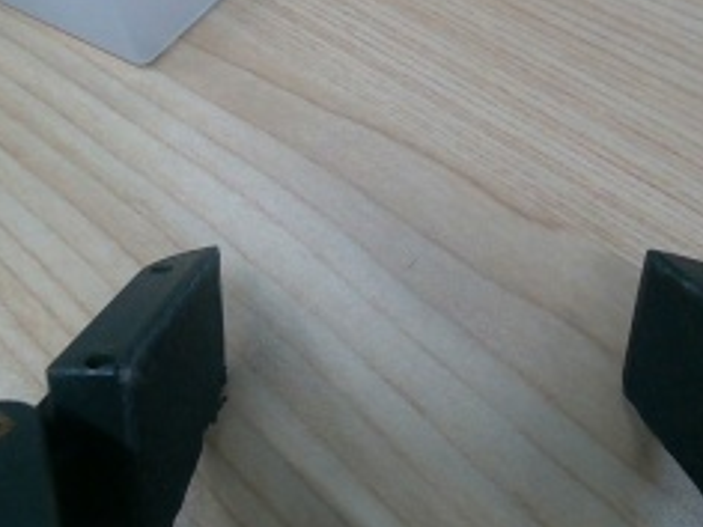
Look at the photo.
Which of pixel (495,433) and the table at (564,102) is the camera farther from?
The table at (564,102).
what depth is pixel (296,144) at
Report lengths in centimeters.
12.9 centimeters.
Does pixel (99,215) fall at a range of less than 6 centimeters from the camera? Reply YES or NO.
NO.
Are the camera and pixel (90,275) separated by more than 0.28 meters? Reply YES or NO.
NO.
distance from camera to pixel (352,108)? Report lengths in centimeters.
13.3 centimeters.
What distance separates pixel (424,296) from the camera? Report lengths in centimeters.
11.2 centimeters.
